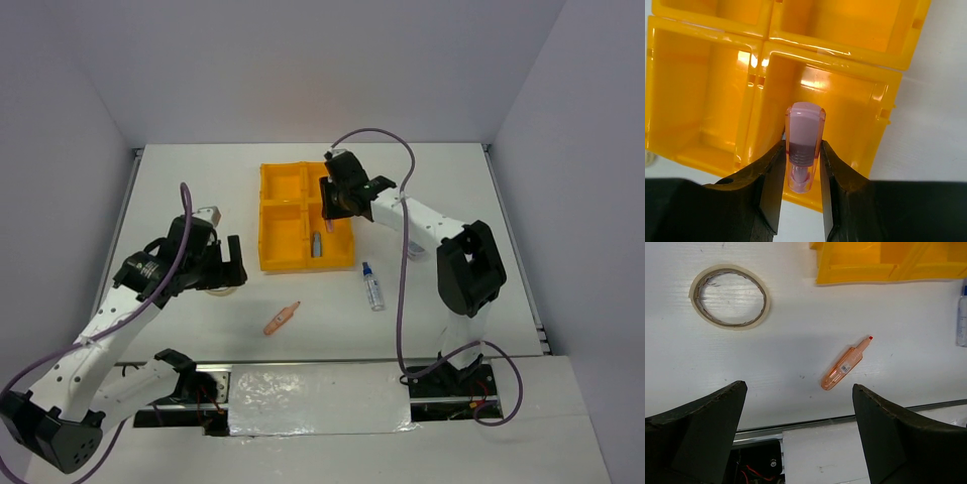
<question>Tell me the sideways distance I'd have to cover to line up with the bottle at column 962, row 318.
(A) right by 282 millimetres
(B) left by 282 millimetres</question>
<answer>A</answer>
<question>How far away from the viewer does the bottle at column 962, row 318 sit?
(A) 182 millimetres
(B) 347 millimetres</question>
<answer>B</answer>
